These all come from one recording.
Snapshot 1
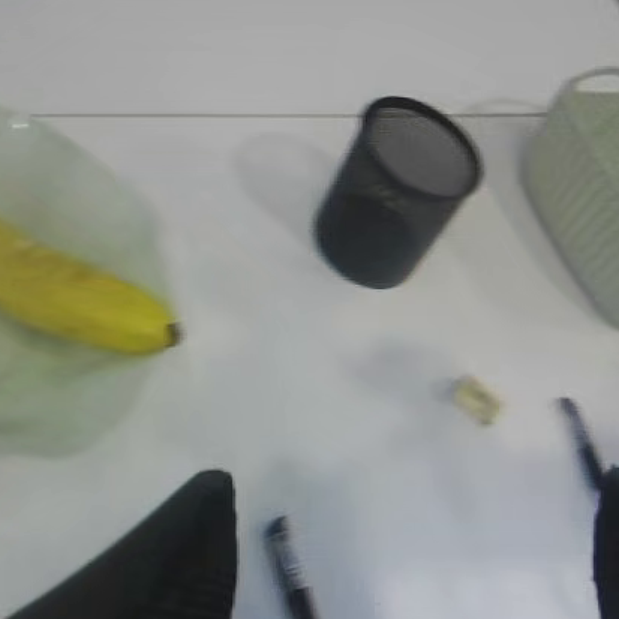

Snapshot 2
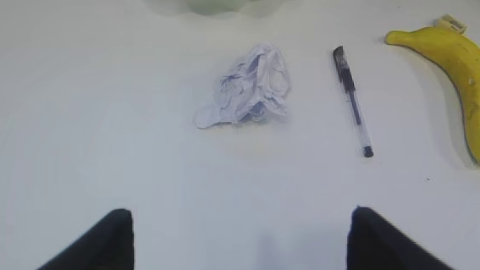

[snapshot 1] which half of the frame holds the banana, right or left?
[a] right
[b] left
b
